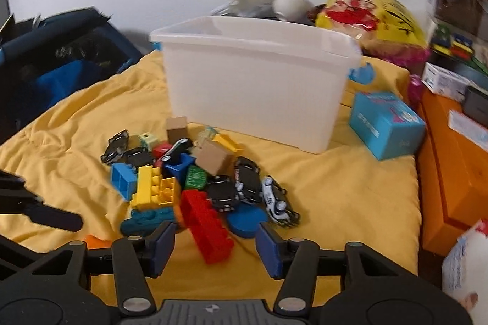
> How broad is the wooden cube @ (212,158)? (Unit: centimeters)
~3.8 centimeters
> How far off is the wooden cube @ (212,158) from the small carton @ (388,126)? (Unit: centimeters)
~24.3 centimeters
